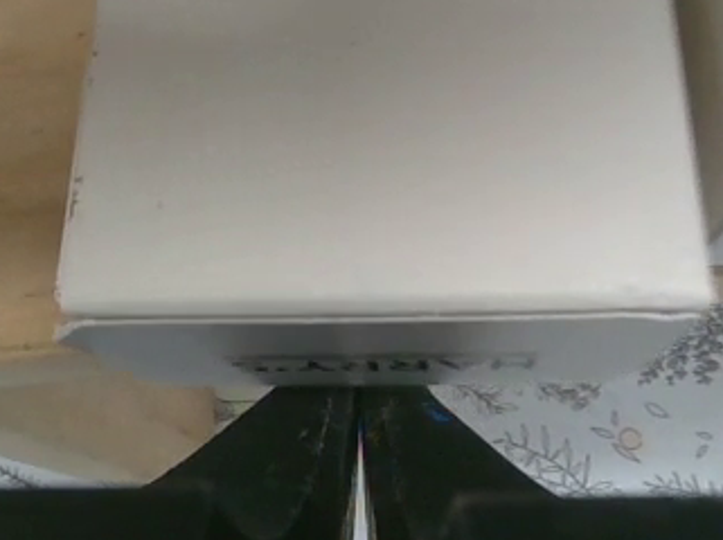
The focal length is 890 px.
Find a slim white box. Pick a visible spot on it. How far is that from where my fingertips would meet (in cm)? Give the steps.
Where the fingertips would meet: at (359, 342), depth ≈ 14.9 cm
Slim white box: at (381, 149), depth ≈ 7.7 cm
Ahead = object depth - fingertip depth = 7.7 - 14.9 = -7.2 cm
Right of the fingertips ≈ 0.3 cm
Down from the fingertips ≈ -2.5 cm
Straight-line distance = √(ahead² + right² + down²) = √((-7.2)² + 0.3² + (-2.5)²) = 7.6 cm
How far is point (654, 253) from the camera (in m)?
0.07
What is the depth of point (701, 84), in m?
0.09
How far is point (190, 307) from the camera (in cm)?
7.4
